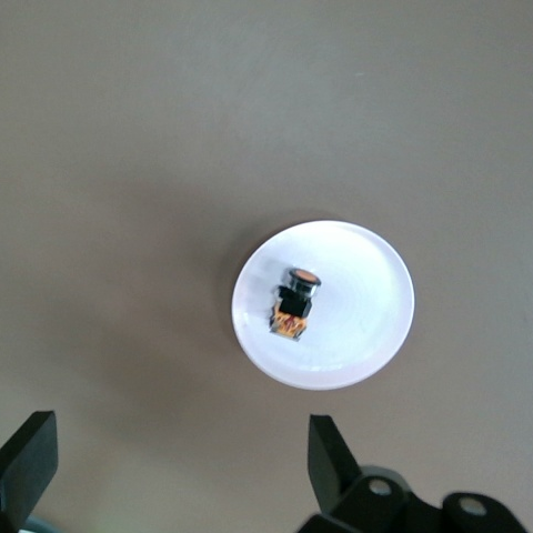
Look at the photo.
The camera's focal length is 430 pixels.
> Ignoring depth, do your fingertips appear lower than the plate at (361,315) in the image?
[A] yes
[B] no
A
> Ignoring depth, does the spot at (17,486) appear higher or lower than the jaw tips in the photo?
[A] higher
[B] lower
B
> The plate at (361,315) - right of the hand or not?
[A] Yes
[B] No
A
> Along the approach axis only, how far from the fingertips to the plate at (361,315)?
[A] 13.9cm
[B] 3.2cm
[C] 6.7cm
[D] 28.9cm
D
